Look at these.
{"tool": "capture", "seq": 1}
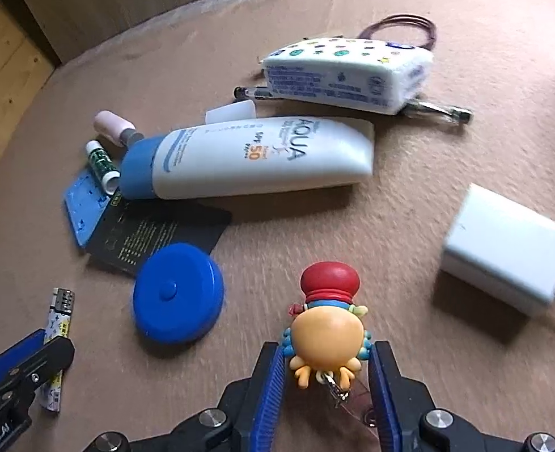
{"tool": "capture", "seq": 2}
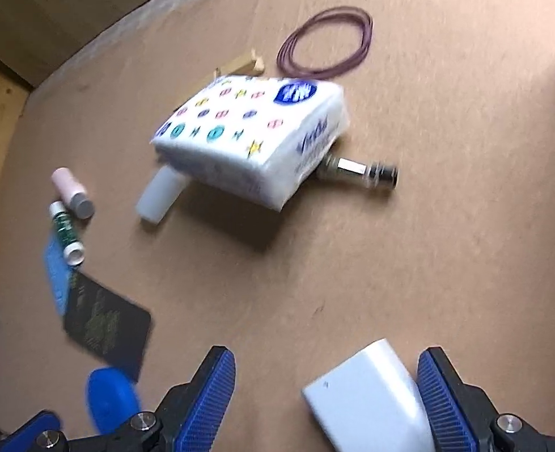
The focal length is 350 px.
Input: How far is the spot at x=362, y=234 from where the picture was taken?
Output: 13.8 centimetres
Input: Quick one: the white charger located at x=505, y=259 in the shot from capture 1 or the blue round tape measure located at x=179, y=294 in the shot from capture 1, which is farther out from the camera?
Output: The blue round tape measure
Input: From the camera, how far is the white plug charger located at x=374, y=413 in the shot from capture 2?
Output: 9.9 centimetres
